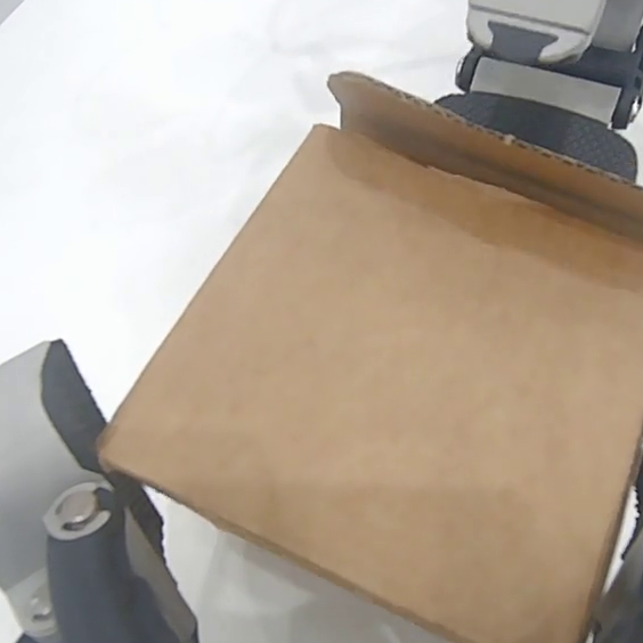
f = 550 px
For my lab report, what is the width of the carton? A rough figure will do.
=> 8 cm
